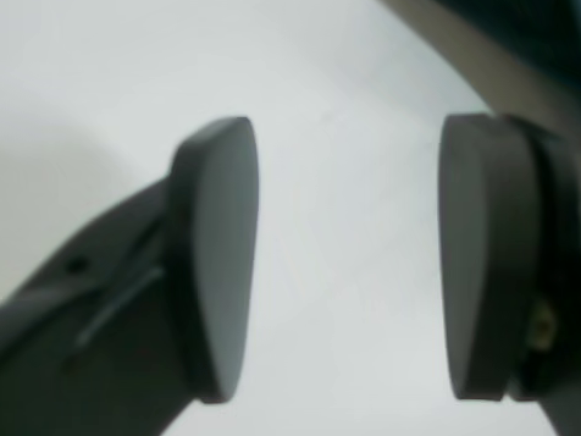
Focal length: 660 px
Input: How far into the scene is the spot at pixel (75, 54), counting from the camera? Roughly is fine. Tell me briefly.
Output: Relative to the camera, the spot at pixel (75, 54) sits at a depth of 0.17 m.
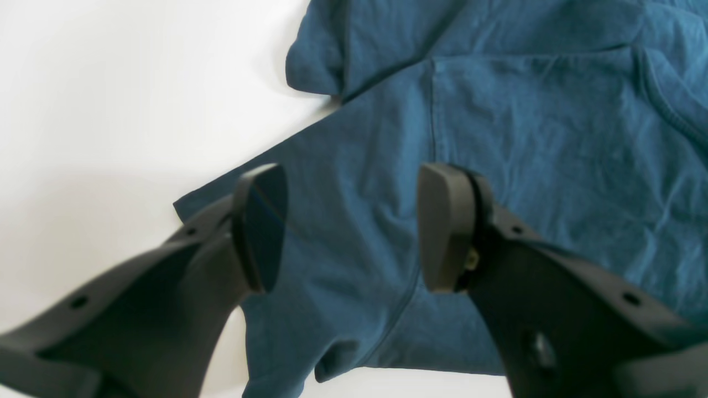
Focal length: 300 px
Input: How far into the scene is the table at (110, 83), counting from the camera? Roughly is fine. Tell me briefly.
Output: Relative to the camera, the table at (110, 83) sits at a depth of 0.20 m.
